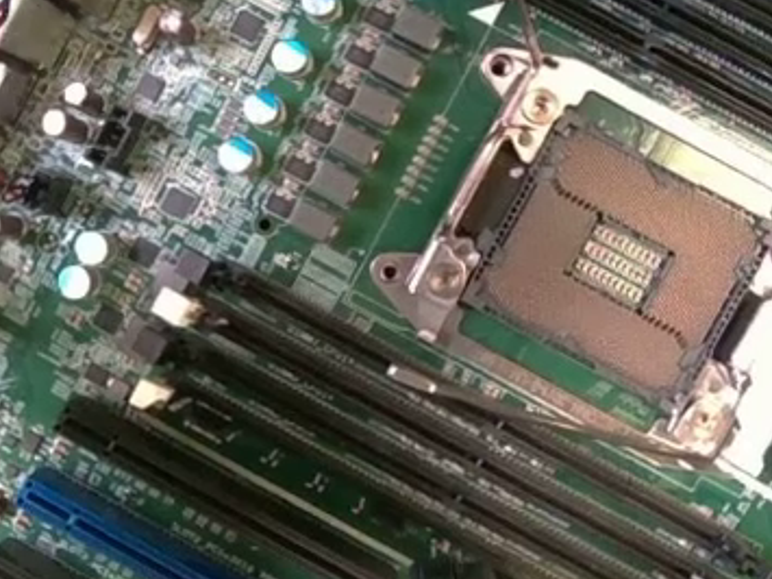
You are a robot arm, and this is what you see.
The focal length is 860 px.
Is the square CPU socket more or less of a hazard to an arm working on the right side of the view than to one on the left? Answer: more
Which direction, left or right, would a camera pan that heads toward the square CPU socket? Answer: right
